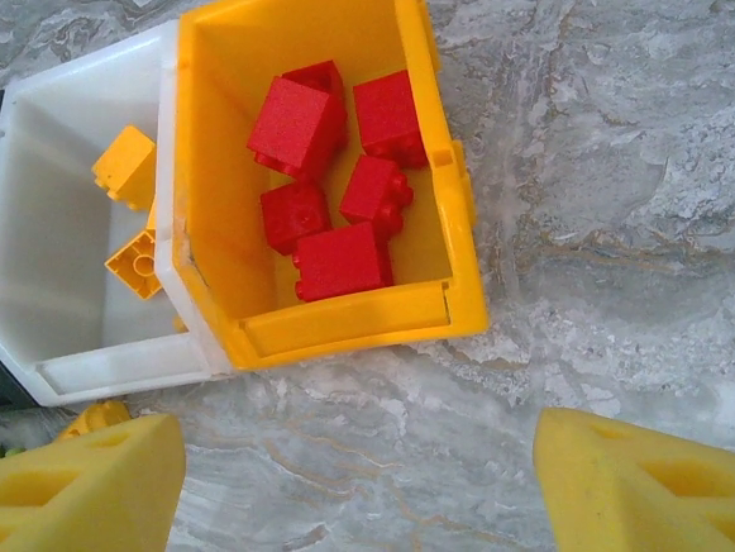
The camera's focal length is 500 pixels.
The sideways direction that takes the gripper toward the orange-yellow container at (327,324) is left.
In the image, the white container at (61,362) is, relative to the orange-yellow container at (327,324), on the left.
